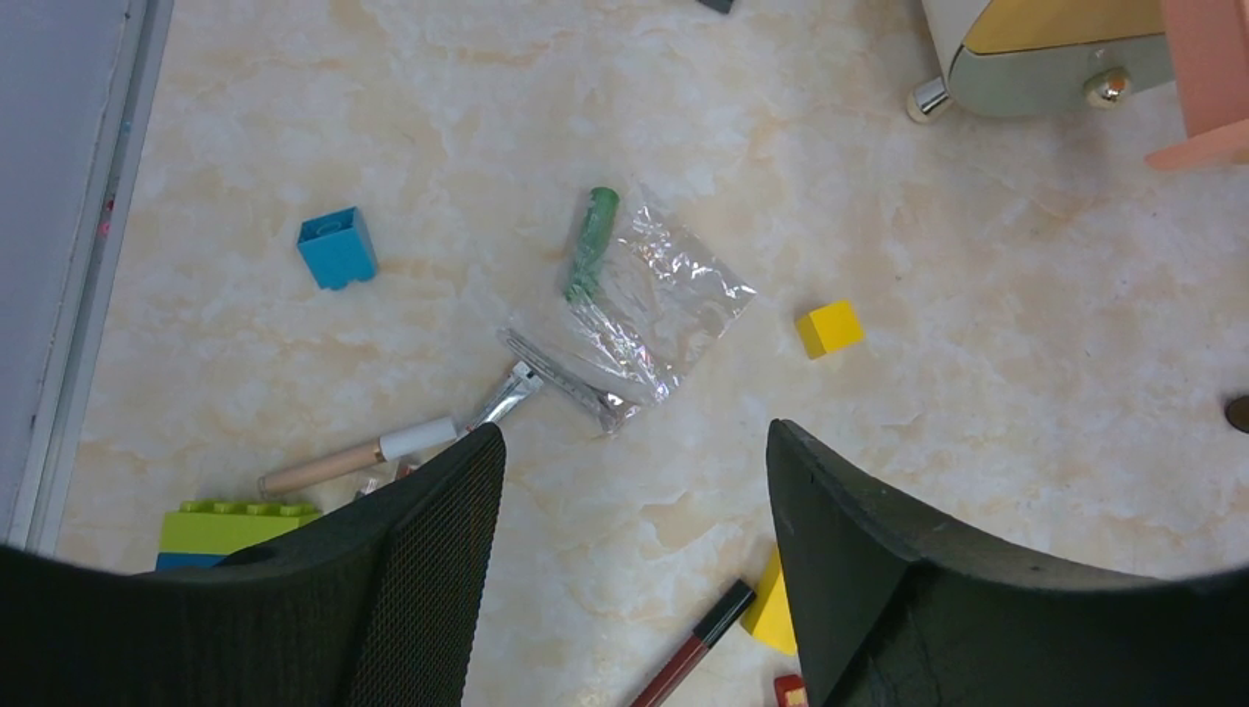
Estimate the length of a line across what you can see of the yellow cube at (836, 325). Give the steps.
True span ≈ 3.2 cm
Opposite edges: (803, 339), (856, 318)
Span in pixels = √((856 - 803)² + (339 - 318)²) = 57 px
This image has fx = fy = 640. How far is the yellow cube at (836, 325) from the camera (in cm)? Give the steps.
Depth = focal length · true span / span in pixels = 640 · 3.2 / 57 = 35.9 cm
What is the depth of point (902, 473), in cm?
37.2
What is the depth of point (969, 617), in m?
0.06
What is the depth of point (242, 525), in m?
0.31
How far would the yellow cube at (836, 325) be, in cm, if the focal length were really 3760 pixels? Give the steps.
Depth = focal length · true span / span in pixels = 3760 · 3.2 / 57 = 211.1 cm
